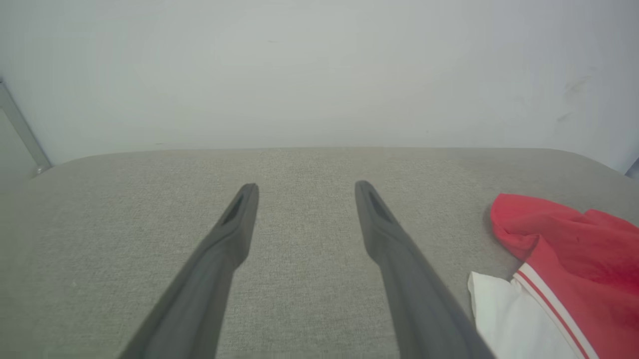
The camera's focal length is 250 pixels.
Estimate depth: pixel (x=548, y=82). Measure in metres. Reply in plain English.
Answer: Looking through the camera, pixel (x=548, y=82) is about 0.63 m away.
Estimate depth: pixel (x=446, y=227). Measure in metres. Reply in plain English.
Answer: Looking through the camera, pixel (x=446, y=227) is about 0.28 m away.
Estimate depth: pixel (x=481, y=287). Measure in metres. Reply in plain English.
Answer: Looking through the camera, pixel (x=481, y=287) is about 0.22 m away.
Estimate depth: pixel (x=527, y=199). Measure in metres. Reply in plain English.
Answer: Looking through the camera, pixel (x=527, y=199) is about 0.29 m away.
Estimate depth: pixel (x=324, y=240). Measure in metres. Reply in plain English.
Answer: Looking through the camera, pixel (x=324, y=240) is about 0.26 m away.
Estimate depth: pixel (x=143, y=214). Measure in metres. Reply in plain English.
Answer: Looking through the camera, pixel (x=143, y=214) is about 0.28 m away.
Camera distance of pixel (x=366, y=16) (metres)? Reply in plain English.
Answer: Pixel (x=366, y=16) has a depth from the camera of 0.49 m.
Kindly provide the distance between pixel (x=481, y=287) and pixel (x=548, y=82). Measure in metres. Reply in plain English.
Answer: A straight line from pixel (x=481, y=287) to pixel (x=548, y=82) would be 0.71 m long.
